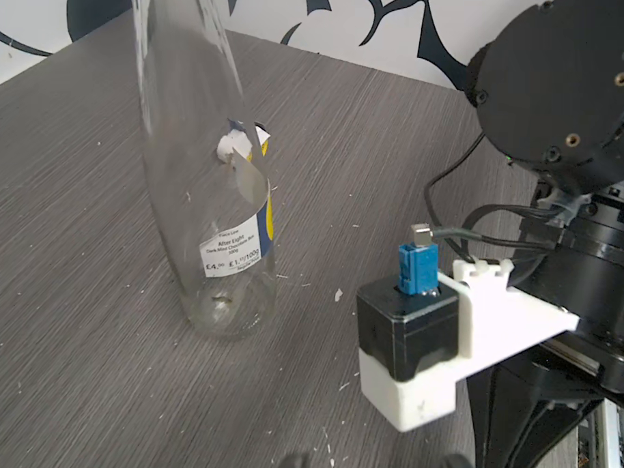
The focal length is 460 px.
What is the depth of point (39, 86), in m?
0.575
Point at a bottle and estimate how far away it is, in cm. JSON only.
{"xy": [202, 142], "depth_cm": 25.4}
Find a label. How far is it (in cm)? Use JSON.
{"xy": [239, 247], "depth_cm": 29.9}
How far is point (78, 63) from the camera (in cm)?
62.0
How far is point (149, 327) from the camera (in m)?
0.368
